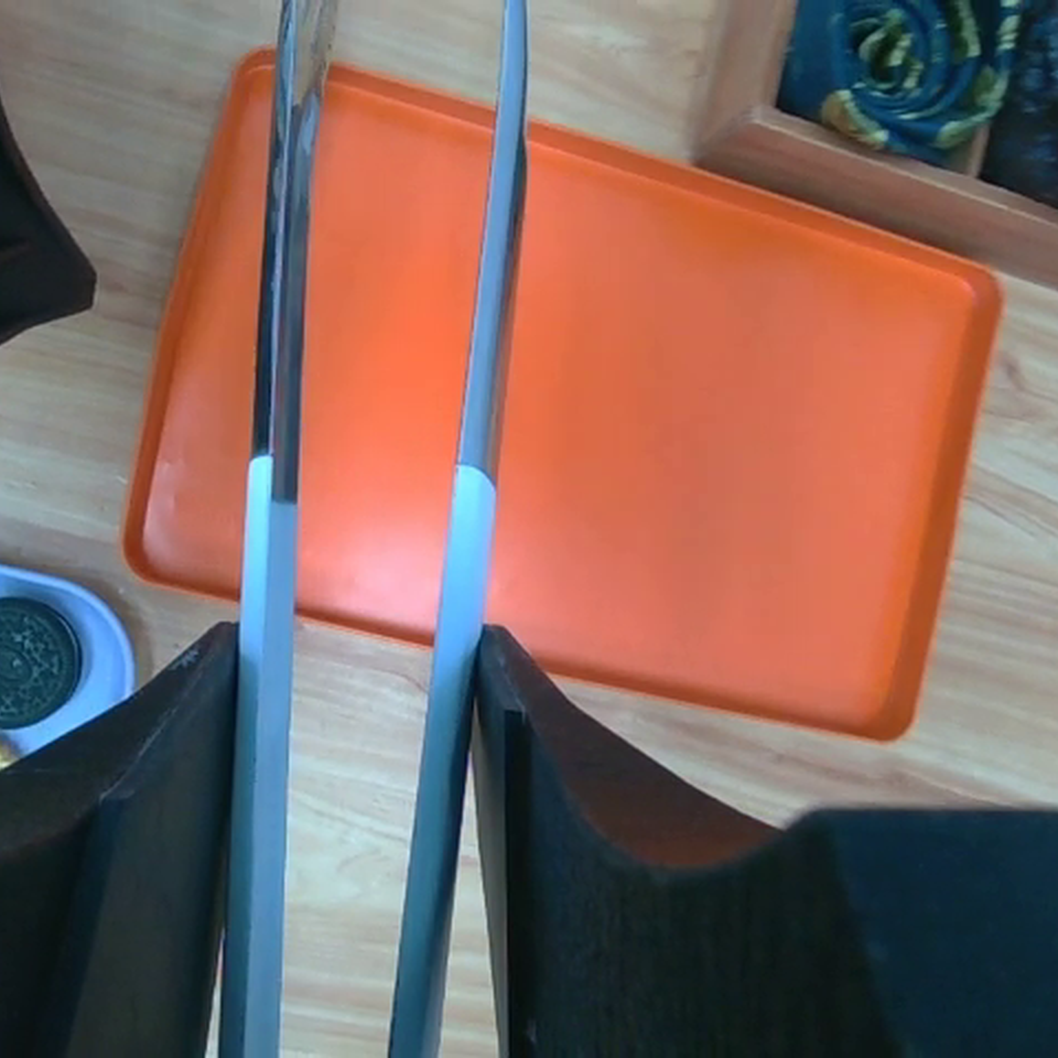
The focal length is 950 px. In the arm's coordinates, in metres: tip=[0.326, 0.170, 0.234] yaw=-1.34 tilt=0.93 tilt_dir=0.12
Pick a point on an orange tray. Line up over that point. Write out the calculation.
Orange tray: at (754, 342)
Going straight down, the gripper lands at: (301, 604)
Error right in the image ~ 0.182 m
Error up in the image ~ 0.106 m
Image right, in the arm's axes = (cos(yaw), sin(yaw)) = (cos(-1.34), sin(-1.34)) = (0.229, -0.973)
Image up, in the arm's axes = (-sin(yaw), cos(yaw)) = (0.973, 0.229)
Move = error right * image right + error up * image up = 0.182 * (0.229, -0.973) + 0.106 * (0.973, 0.229) = (0.145, -0.153) m
New position = tip + move = (0.326, 0.170) + (0.145, -0.153) = (0.471, 0.017) m
Distance to move = sqrt(0.145**2 + (-0.153)**2) = 0.211 m
Lined up already (within 0.02 m)? 0.211 >= 0.02, so no
